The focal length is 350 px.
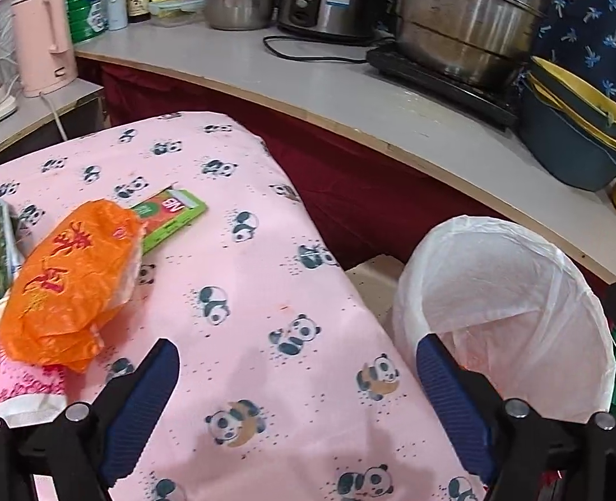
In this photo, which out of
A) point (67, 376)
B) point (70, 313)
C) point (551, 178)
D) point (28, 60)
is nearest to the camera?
point (70, 313)

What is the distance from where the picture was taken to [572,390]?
269 mm

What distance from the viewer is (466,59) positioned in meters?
0.457

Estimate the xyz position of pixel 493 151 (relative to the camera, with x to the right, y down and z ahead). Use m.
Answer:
(0.268, -0.141, 0.430)

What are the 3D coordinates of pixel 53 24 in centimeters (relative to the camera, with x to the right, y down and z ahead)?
(-51.3, -45.9, 43.9)

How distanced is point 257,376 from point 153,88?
0.624 meters

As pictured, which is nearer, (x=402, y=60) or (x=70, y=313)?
(x=70, y=313)

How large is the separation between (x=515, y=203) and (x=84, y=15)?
39.86 inches

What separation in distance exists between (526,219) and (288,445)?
342mm

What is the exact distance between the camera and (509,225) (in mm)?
335

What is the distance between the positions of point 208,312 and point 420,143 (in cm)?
31.7

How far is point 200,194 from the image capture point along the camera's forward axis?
0.323 m

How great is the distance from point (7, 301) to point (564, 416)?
498 millimetres

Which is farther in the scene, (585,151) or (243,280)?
(585,151)

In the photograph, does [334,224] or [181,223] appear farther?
[334,224]

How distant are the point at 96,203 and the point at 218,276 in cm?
11.6

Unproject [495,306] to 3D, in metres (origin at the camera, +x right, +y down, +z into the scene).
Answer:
(0.243, 0.072, 0.396)

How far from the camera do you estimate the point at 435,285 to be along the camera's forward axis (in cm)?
37.0

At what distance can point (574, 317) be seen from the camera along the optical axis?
0.303m

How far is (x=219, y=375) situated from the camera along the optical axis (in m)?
0.214

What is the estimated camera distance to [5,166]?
32.3cm

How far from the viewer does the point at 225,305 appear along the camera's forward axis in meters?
0.250

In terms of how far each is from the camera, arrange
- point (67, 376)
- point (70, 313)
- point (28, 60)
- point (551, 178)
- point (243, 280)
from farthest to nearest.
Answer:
point (28, 60), point (551, 178), point (243, 280), point (67, 376), point (70, 313)
